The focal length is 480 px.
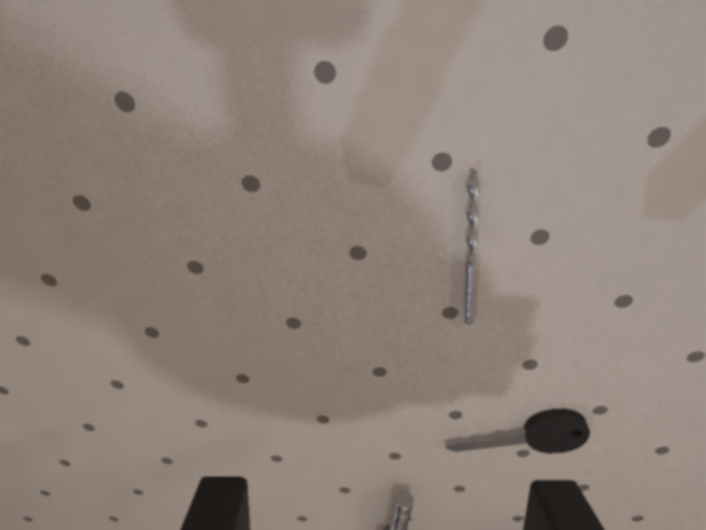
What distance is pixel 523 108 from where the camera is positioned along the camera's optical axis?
113mm

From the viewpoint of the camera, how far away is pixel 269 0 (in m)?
0.104

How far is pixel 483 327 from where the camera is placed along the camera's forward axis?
0.154 meters

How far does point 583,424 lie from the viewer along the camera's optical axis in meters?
0.172

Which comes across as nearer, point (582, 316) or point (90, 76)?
point (90, 76)

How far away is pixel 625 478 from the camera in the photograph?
195 mm

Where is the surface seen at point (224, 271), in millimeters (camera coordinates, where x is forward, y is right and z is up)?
(148, -40, -2)

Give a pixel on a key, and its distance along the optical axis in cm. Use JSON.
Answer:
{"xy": [535, 434], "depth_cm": 17.7}

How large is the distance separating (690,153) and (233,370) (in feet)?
0.503

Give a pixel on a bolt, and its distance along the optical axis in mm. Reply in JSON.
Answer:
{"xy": [401, 511], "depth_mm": 202}

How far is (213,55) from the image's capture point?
4.38 inches

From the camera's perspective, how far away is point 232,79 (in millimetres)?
114

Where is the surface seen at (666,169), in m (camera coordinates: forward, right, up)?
(0.118, 0.078, 0.024)

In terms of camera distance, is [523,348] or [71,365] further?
[71,365]

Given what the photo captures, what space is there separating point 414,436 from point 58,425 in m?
0.151

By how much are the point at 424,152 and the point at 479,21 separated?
3.1 cm

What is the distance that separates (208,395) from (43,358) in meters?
0.063

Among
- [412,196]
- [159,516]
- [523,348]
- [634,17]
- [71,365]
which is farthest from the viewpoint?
[159,516]

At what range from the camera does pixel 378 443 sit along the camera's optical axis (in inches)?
7.65
